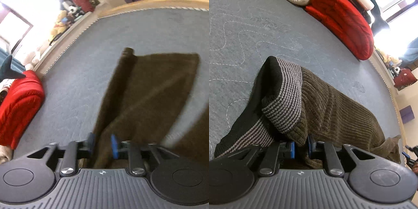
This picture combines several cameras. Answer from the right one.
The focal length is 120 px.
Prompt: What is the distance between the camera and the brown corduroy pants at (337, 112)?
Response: Its depth is about 19.7 cm.

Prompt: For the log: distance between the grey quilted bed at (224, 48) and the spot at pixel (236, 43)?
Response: Close to 2.9 cm.

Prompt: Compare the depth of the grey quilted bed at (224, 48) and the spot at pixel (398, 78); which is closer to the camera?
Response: the grey quilted bed at (224, 48)

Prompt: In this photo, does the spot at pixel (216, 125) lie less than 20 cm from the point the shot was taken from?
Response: yes

